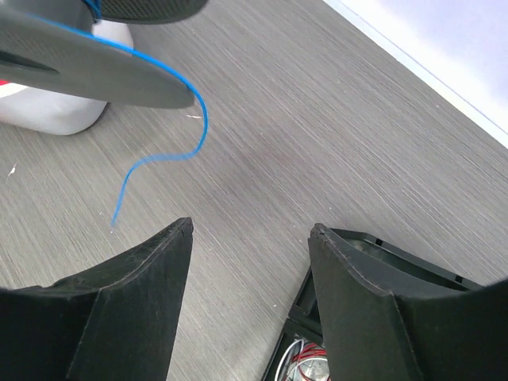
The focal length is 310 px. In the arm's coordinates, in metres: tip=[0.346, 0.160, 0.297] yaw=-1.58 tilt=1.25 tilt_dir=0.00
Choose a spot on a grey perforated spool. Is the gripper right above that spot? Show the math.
Grey perforated spool: at (44, 55)
Spot straight below the gripper: (257, 281)
Error right in the image: about -0.083 m
Error up in the image: about 0.058 m
Image right, in the arm's axes = (cos(yaw), sin(yaw)) = (cos(-1.58), sin(-1.58)) = (-0.009, -1.000)
Image up, in the arm's axes = (-sin(yaw), cos(yaw)) = (1.000, -0.009)
Move = error right * image right + error up * image up = -0.083 * (-0.009, -1.000) + 0.058 * (1.000, -0.009) = (0.059, 0.082) m
New position = tip + move = (0.346, 0.160) + (0.059, 0.082) = (0.405, 0.242) m
Distance to move = sqrt(0.059^2 + 0.082^2) = 0.101 m
Lined up (within 0.02 m)? 0.101 >= 0.02, so no
